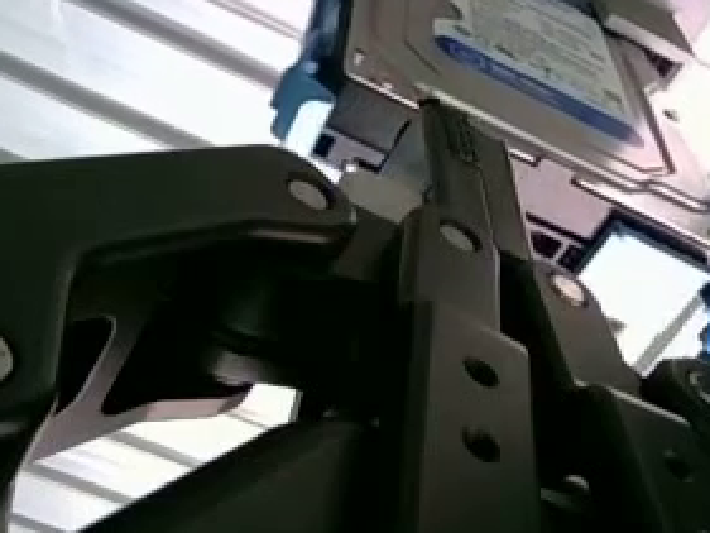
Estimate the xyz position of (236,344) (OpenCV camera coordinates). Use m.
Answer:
(-0.013, 0.008, 0.109)

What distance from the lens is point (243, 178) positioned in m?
0.11

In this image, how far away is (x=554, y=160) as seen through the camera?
0.695ft

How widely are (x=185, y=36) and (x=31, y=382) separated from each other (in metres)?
0.30

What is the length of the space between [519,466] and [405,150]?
0.08m

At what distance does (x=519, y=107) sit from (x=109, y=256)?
14.8 centimetres

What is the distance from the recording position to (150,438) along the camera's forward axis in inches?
18.55

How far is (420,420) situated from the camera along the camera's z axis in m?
0.08

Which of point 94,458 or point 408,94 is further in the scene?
point 94,458

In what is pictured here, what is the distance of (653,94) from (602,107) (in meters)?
0.04

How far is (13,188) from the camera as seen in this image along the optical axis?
93 mm

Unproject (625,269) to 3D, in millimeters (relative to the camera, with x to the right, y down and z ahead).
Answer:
(60, 1, 220)

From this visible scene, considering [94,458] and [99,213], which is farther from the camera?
[94,458]

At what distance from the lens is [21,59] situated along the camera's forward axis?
14.54 inches

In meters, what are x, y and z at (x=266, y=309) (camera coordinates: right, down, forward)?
(-0.010, 0.005, 0.111)

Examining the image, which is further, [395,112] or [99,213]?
[395,112]

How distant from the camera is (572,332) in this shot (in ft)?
0.38

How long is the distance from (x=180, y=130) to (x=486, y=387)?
30.7cm

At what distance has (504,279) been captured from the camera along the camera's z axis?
0.13 m

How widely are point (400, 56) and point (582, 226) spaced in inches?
2.15

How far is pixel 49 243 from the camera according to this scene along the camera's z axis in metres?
0.09

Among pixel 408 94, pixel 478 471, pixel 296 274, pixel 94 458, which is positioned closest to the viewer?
pixel 478 471

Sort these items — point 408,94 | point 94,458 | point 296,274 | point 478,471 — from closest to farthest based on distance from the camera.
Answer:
point 478,471, point 296,274, point 408,94, point 94,458
